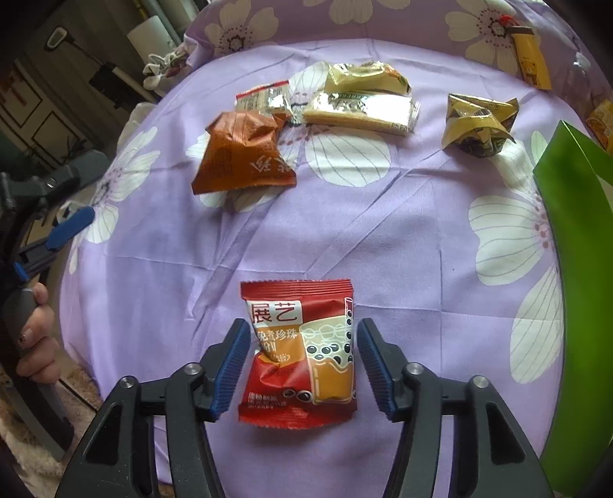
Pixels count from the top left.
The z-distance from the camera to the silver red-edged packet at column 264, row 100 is 22.1 cm.
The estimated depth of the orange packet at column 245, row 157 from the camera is 16.3 cm.
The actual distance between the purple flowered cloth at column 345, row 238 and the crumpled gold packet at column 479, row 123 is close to 14.6 cm.
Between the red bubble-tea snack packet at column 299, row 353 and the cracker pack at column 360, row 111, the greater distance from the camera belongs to the cracker pack.
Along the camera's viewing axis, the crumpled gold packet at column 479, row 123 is 12.2 cm out.
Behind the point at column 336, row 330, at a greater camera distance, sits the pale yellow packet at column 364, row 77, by 6.5 cm.
